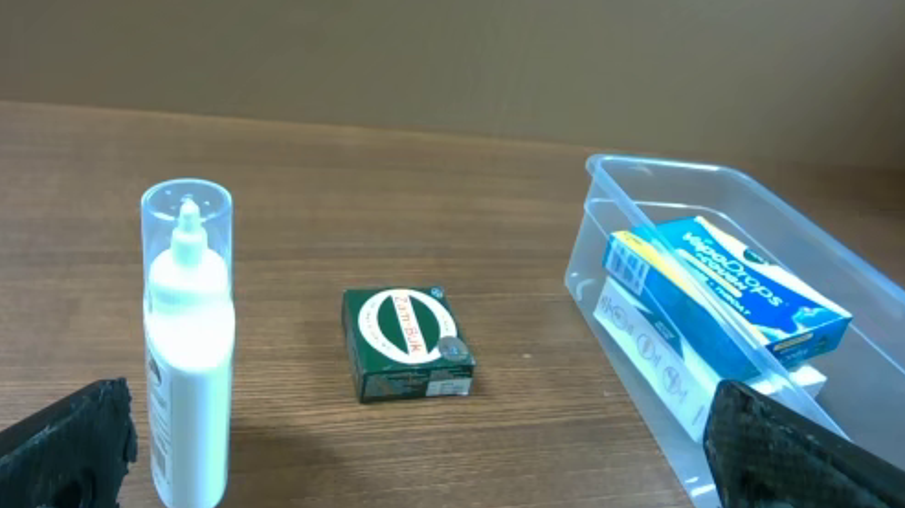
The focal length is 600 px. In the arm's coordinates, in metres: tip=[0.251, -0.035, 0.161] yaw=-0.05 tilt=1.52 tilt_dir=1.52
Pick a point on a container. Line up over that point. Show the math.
Container: at (898, 364)
Spot straight below the gripper: below the image
Gap right in the image ≈ 0.268 m
Gap up in the image ≈ 0.168 m
Image right, in the arm's axes = (cos(yaw), sin(yaw)) = (cos(-0.05), sin(-0.05)) = (0.999, -0.050)
Image up, in the arm's axes = (-sin(yaw), cos(yaw)) = (0.050, 0.999)
Move = gap right × image right + gap up × image up = 0.268 × (0.999, -0.050) + 0.168 × (0.050, 0.999) = (0.276, 0.154) m
Target = tip + move = (0.251, -0.035) + (0.276, 0.154) = (0.527, 0.119) m
Distance to move = √(0.276² + 0.154²) = 0.316 m
Already lined up (within 0.02 m)? 0.316 ≥ 0.02, so no
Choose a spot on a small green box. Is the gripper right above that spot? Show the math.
Small green box: at (408, 347)
Spot straight below the gripper: below the image
Gap right in the image ≈ 0.007 m
Gap up in the image ≈ 0.176 m
Image right, in the arm's axes = (cos(yaw), sin(yaw)) = (cos(-0.05), sin(-0.05)) = (0.999, -0.050)
Image up, in the arm's axes = (-sin(yaw), cos(yaw)) = (0.050, 0.999)
Move = gap right × image right + gap up × image up = 0.007 × (0.999, -0.050) + 0.176 × (0.050, 0.999) = (0.016, 0.175) m
Target = tip + move = (0.251, -0.035) + (0.016, 0.175) = (0.267, 0.140) m
Distance to move = √(0.016² + 0.175²) = 0.176 m
Lined up (within 0.02 m)? 0.176 ≥ 0.02, so no
